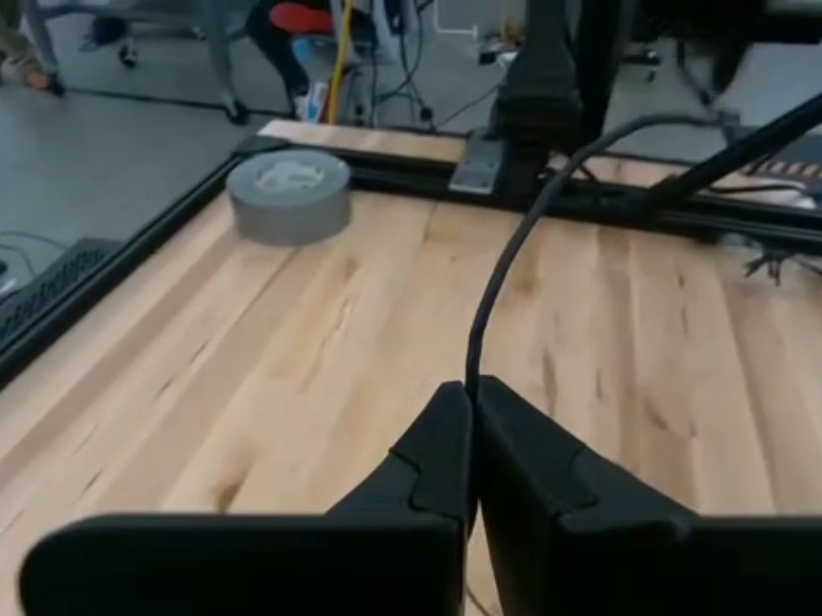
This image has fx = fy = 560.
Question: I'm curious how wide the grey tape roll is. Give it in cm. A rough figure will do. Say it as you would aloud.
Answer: twelve centimetres

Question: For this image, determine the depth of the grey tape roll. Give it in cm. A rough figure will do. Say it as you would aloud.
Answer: sixty-one centimetres

